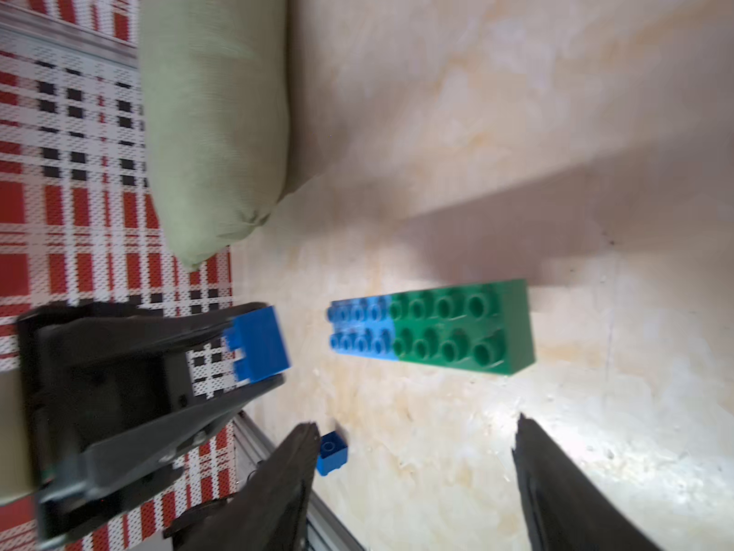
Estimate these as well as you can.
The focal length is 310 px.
(1) find the forward offset of the green brick at pixel x=465, y=328 from the fingertips along the approach axis
(Unit: inches) Tell me briefly.
Solution: It's 1.5 inches.
(2) What two moves in the plane normal to the approach direction would put the TCP in line with the green brick at pixel x=465, y=328? (Unit: inches) Tell me briefly.
Solution: Move 0.8 inches to the right and 0.6 inches up.
